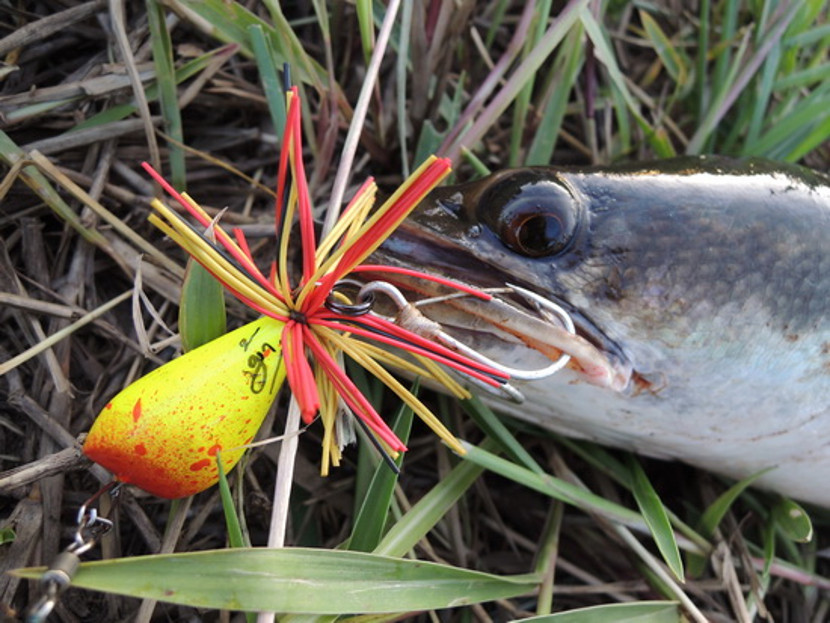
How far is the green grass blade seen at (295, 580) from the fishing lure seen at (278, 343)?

1.7 inches

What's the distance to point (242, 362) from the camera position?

8.0 inches

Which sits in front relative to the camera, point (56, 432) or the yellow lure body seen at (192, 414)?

the yellow lure body seen at (192, 414)

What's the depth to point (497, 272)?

8.9 inches

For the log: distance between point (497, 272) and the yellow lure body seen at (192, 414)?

2.6 inches

